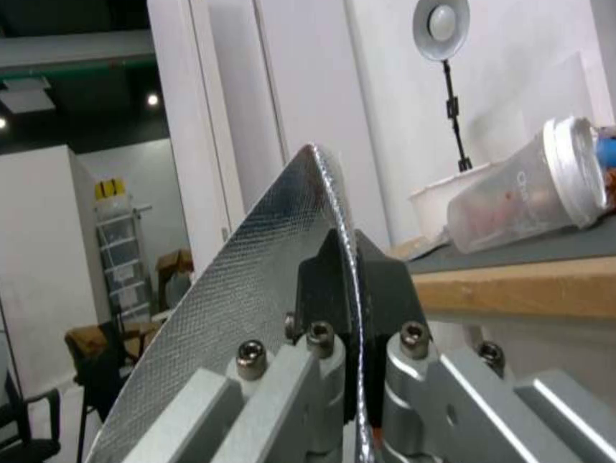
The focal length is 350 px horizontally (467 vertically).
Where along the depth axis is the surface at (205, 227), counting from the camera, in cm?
~134.8 cm
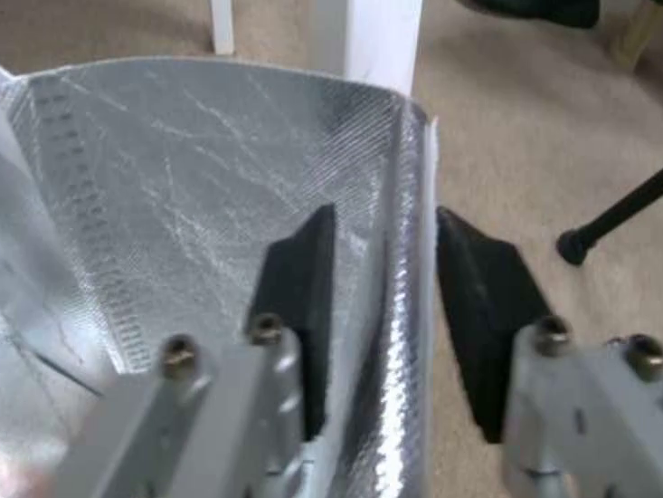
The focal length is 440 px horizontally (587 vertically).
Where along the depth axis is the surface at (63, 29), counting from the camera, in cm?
~70.4 cm
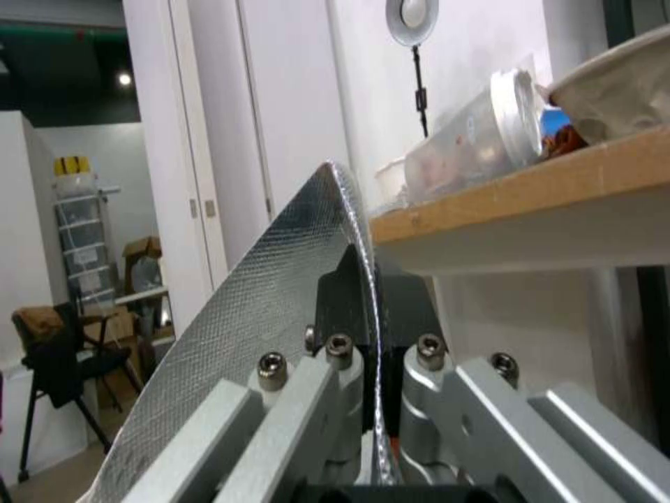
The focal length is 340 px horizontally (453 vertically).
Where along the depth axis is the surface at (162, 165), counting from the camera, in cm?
~130.8 cm
